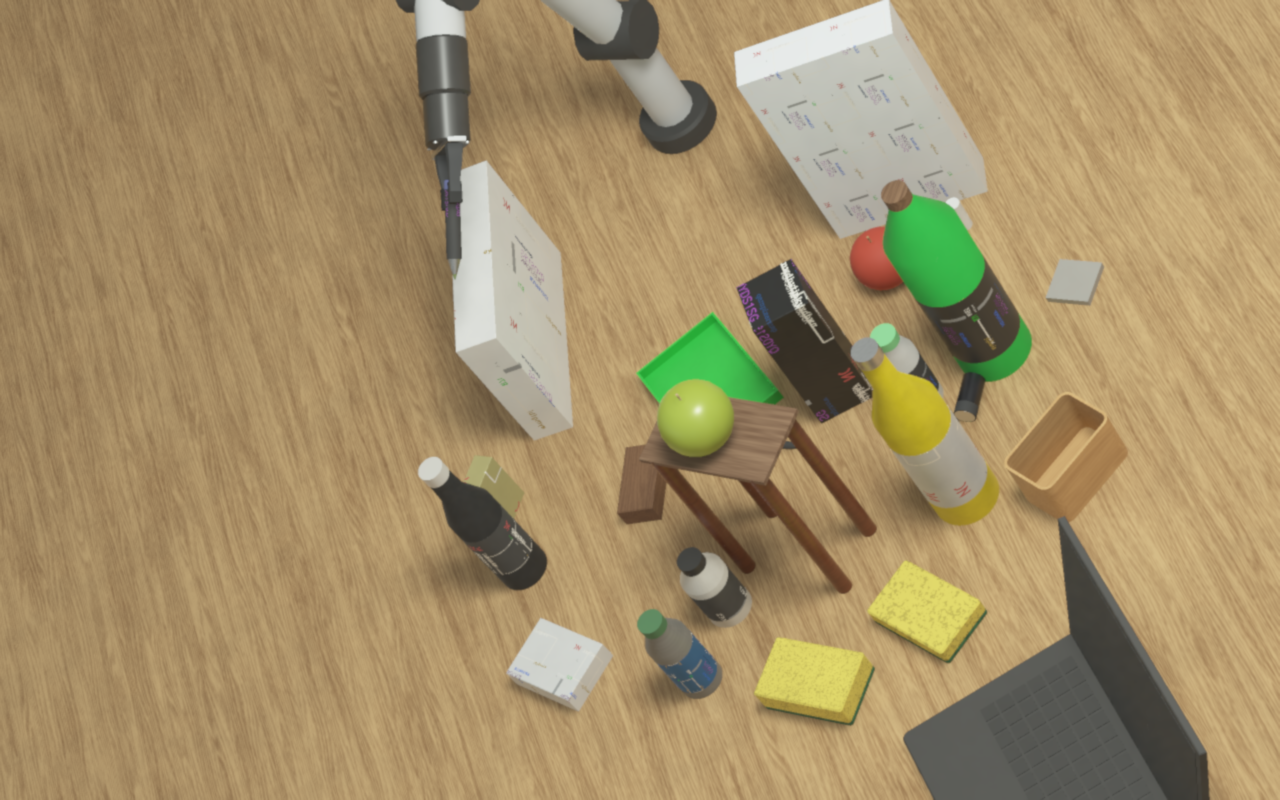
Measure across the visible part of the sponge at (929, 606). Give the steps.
Physical size ≈ 7.5 cm
Opposite edges: (910, 641), (944, 581)
Apparent size = √((944 − 910)² + (641 − 581)²) = 69 px
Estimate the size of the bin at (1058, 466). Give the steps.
Physical size ≈ 12.5 cm
Opposite edges: (1029, 501), (1104, 412)
Apparent size = √((1104 − 1029)² + (501 − 412)²) = 116 px
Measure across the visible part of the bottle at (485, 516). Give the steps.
Physical size ≈ 5.9 cm
Opposite edges: (462, 539), (499, 503)
Apparent size = √((499 − 462)² + (539 − 503)²) = 52 px
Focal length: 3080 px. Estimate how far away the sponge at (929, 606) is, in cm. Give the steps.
Distance from the camera = focal length × physical size ÷ apparent size = 3080 × 7.5 ÷ 69 = 334.8 cm
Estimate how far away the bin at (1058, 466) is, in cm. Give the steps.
Distance from the camera = focal length × physical size ÷ apparent size = 3080 × 12.5 ÷ 116 = 331.9 cm
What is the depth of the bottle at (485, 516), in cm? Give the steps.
Distance from the camera = focal length × physical size ÷ apparent size = 3080 × 5.9 ÷ 52 = 349.5 cm
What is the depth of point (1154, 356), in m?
3.365
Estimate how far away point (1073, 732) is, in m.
3.146
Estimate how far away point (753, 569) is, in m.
3.447
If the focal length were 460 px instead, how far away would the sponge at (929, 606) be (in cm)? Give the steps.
Distance from the camera = focal length × physical size ÷ apparent size = 460 × 7.5 ÷ 69 = 50.0 cm
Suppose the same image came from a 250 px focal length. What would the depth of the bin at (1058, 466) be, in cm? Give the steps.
Distance from the camera = focal length × physical size ÷ apparent size = 250 × 12.5 ÷ 116 = 26.9 cm
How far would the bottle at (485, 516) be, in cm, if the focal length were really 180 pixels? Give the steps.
Distance from the camera = focal length × physical size ÷ apparent size = 180 × 5.9 ÷ 52 = 20.4 cm
